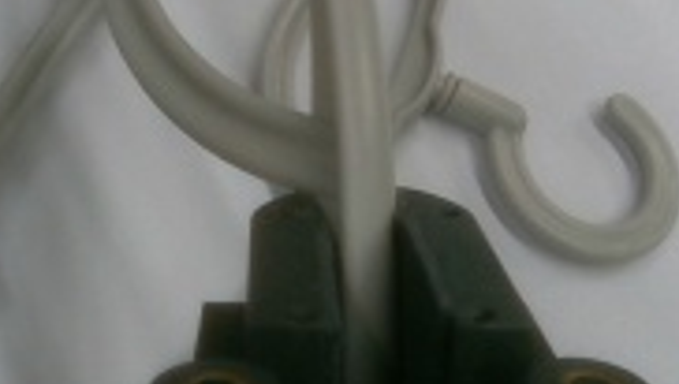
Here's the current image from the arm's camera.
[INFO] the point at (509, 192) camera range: 241 millimetres
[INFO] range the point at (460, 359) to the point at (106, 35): 186 millimetres
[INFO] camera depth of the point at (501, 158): 244 millimetres
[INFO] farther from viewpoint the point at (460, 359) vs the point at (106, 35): the point at (106, 35)
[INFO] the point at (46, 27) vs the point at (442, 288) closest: the point at (442, 288)
